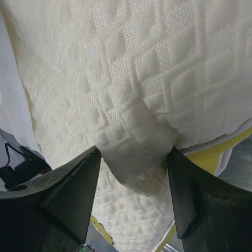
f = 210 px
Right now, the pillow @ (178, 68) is 73 millimetres from the gripper tips.
